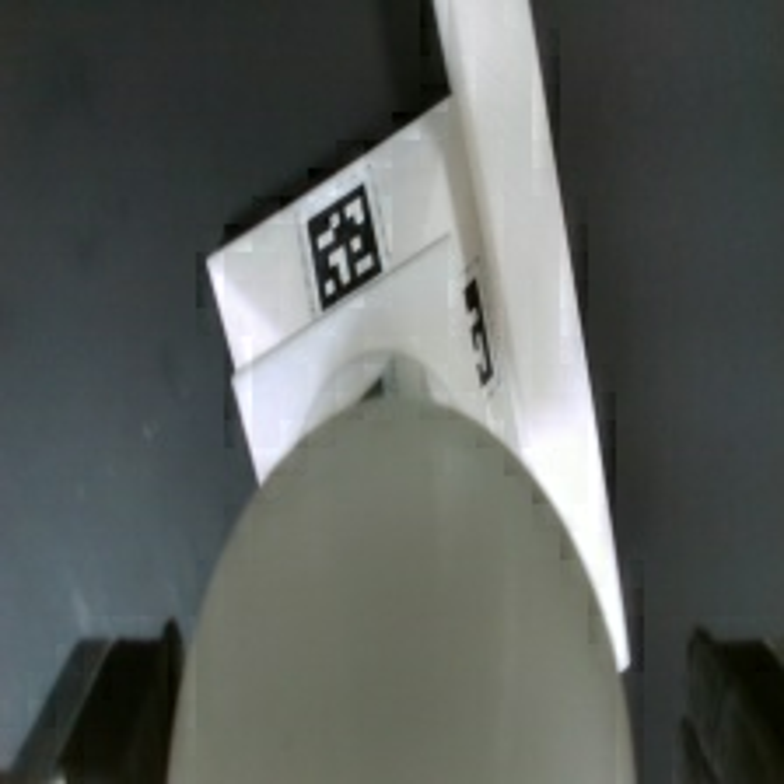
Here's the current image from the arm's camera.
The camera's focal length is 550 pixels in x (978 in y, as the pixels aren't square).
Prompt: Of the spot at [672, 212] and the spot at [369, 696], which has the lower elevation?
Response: the spot at [672, 212]

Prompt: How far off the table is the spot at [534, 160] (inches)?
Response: 1.2 inches

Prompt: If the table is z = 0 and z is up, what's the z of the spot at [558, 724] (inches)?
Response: 5.1 inches

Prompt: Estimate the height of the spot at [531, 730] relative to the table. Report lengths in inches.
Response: 5.1 inches

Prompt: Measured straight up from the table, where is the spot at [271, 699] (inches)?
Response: 4.9 inches

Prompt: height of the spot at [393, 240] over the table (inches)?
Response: 0.7 inches

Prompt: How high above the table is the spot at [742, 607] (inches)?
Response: 0.0 inches

